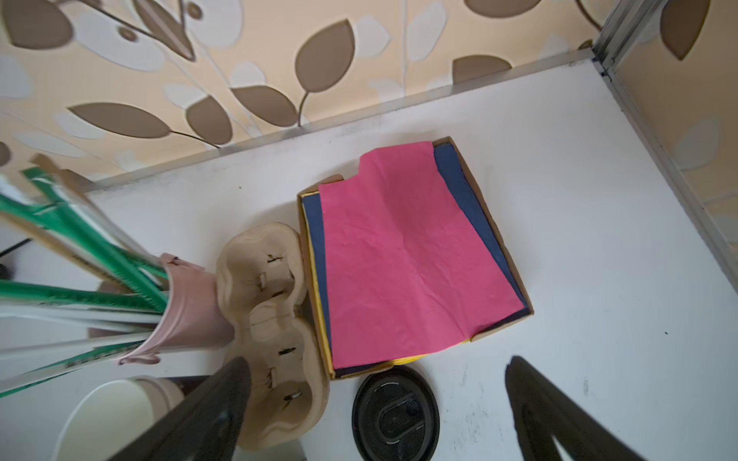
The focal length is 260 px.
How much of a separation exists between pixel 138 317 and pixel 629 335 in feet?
1.630

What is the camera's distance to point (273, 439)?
244 millimetres

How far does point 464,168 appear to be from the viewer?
1.014 ft

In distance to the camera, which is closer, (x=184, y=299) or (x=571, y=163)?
(x=184, y=299)

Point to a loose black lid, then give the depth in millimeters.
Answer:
(394, 415), 258 millimeters

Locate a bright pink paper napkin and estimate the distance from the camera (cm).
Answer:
(398, 260), 27.8 cm

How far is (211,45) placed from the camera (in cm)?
33.0

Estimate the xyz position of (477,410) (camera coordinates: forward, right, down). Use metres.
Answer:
(0.270, 0.108, 0.179)

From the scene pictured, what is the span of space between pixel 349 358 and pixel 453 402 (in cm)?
12.1

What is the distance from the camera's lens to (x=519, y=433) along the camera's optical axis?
9.0cm

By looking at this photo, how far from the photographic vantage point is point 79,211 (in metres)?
0.192

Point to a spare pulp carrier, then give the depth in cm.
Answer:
[268, 319], 28.3 cm

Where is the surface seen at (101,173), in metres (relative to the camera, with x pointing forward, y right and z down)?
(0.483, -0.512, -0.092)

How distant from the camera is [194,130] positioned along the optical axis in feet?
1.420

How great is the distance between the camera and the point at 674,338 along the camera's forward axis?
25.8 centimetres

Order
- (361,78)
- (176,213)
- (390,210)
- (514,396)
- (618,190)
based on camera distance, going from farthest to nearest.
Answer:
(176,213) > (361,78) > (618,190) > (390,210) > (514,396)

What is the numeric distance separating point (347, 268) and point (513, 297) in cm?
17.4

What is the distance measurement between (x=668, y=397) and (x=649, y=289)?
0.096 m

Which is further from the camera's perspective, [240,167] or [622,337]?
[240,167]

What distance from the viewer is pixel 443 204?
29.6 centimetres

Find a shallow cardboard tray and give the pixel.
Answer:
[327,181]
